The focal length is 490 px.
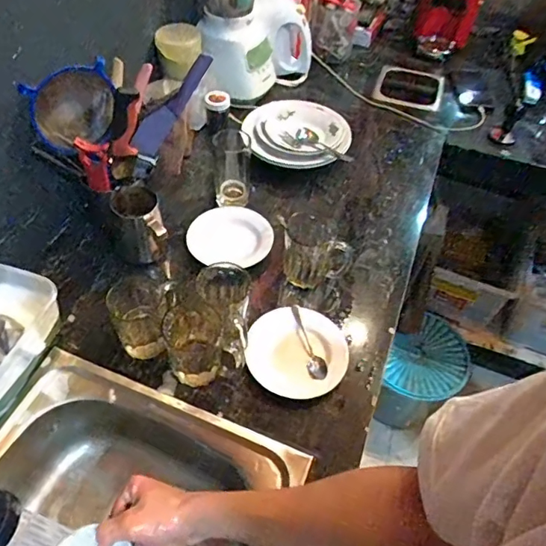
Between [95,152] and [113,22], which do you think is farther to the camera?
[113,22]

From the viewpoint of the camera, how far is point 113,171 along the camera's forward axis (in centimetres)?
77.3

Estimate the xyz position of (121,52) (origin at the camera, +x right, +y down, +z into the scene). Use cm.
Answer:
(-27.5, -40.0, 86.4)

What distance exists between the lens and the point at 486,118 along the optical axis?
116.0 cm

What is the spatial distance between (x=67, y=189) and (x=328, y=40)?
0.82 metres

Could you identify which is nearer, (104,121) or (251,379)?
(251,379)

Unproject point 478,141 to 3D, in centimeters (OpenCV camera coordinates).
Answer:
(46.0, -29.6, 111.9)

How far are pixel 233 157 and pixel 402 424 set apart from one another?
1.06 m

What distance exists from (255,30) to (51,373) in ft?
2.77

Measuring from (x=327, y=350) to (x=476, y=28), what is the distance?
120.6 centimetres

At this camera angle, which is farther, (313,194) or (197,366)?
(313,194)

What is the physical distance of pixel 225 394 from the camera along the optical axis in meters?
0.69

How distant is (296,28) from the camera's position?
1150 mm

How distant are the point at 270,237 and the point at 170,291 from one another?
0.774ft

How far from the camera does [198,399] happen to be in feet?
2.23

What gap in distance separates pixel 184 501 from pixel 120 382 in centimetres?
23.3

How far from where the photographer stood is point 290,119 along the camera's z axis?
3.462 feet

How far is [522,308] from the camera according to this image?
56.98 inches

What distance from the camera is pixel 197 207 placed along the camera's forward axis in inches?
36.88

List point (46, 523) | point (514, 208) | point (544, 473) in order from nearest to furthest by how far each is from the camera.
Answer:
point (544, 473), point (46, 523), point (514, 208)

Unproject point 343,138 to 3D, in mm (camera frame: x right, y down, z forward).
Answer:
(147, -281, 1024)

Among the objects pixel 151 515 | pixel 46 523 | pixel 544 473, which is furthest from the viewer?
pixel 46 523

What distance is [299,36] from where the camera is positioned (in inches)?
46.03
